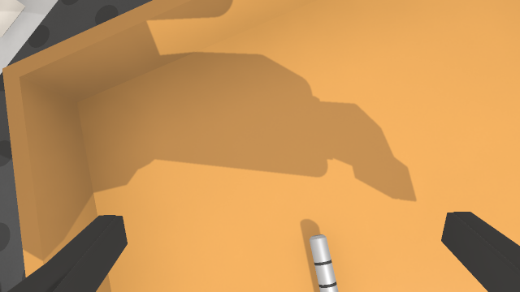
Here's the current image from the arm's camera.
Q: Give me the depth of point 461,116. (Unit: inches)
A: about 4.5 inches
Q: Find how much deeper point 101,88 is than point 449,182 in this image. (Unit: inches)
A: about 1.4 inches
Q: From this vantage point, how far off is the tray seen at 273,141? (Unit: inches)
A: about 5.0 inches
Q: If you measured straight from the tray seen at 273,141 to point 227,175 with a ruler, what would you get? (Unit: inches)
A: about 1.0 inches
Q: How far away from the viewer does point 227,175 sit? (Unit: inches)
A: about 5.0 inches
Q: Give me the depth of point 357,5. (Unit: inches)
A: about 5.2 inches
